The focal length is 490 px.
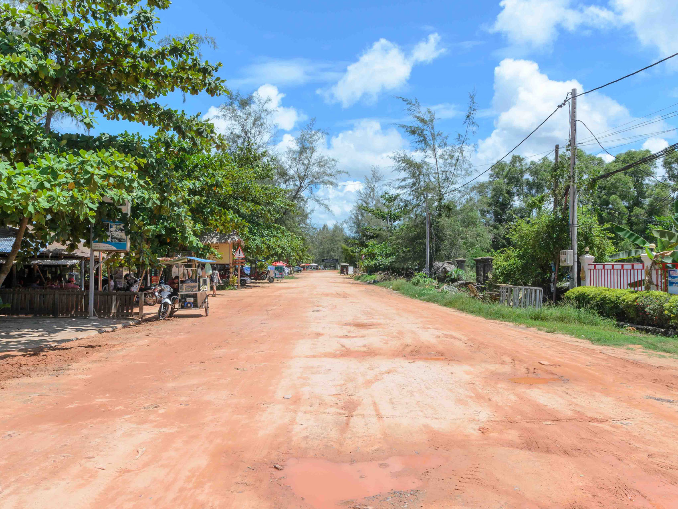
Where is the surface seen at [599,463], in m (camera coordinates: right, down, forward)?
(2.38, 1.92, 4.59)

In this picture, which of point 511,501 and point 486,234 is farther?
point 486,234

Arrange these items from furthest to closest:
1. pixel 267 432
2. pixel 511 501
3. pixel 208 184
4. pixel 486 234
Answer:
pixel 486 234, pixel 208 184, pixel 267 432, pixel 511 501

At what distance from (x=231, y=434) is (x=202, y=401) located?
131 cm

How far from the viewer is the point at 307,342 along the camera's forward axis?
1079 centimetres

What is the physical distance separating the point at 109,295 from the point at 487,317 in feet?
40.4

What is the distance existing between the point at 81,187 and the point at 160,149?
565 centimetres

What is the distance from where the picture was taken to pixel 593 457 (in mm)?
4723

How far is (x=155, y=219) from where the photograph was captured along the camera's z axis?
15305mm

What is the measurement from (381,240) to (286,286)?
10912mm

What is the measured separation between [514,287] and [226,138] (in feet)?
97.9

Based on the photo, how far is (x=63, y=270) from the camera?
25.3 m

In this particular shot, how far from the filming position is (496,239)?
4750 cm

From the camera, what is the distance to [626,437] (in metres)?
5.29

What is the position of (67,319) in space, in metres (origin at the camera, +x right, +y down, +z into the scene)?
(-8.08, 1.92, 14.00)

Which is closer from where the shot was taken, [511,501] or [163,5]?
[511,501]

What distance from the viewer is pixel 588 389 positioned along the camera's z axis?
23.8 feet

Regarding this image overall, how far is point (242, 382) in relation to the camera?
721 cm

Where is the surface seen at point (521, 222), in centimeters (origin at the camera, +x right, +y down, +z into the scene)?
(787, -137, 2160)

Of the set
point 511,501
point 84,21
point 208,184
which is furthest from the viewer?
point 208,184

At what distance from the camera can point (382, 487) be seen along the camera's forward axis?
4.01m

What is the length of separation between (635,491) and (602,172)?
24.9m

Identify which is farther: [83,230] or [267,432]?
[83,230]
